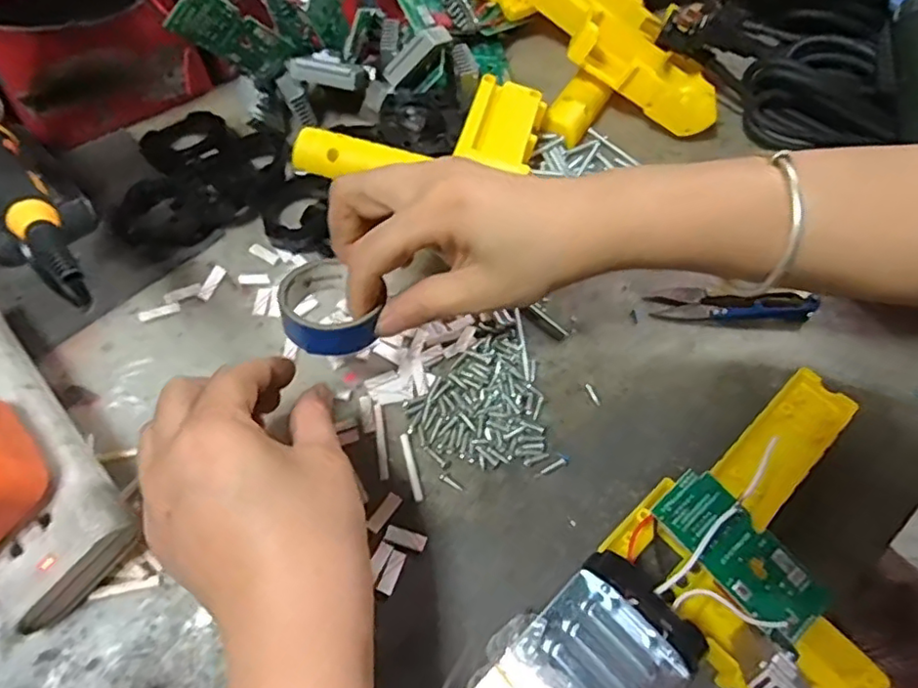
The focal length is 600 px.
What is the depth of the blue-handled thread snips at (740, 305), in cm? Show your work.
Endpoints: (643, 299), (820, 304)
True span ≈ 11.0 cm
Span in pixels = √((820 - 643)² + (304 - 299)²) = 177 px
Distance from the camera = focal length · true span / span in pixels = 600 · 11.0 / 177 = 37.3 cm
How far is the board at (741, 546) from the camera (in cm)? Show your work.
Endpoints: (672, 489), (809, 627)
True span ≈ 8.7 cm
Span in pixels = √((809 - 672)² + (627 - 489)²) = 194 px
Distance from the camera = focal length · true span / span in pixels = 600 · 8.7 / 194 = 26.9 cm
